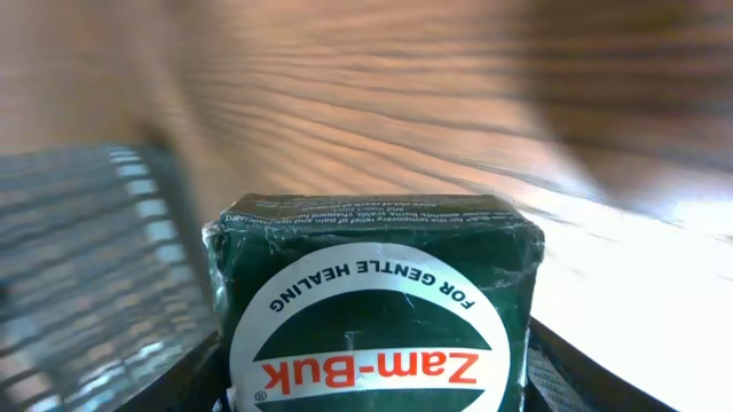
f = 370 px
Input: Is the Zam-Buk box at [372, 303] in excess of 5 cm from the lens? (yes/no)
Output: yes
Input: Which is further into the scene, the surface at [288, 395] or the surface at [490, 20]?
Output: the surface at [490, 20]
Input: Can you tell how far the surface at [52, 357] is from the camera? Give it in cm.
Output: around 39.5 cm
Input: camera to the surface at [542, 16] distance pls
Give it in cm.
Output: around 10.5 cm
